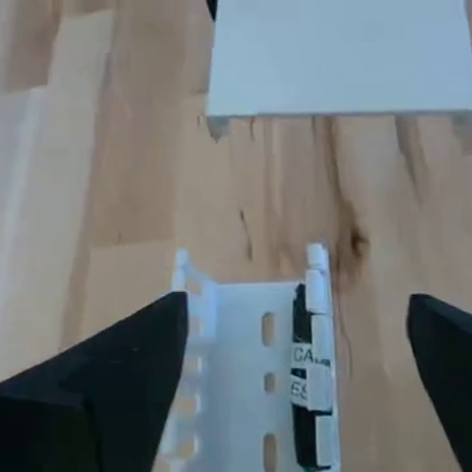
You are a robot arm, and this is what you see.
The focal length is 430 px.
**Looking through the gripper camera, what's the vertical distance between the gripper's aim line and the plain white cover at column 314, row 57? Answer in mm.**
up 60

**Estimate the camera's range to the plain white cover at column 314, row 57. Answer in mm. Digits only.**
76

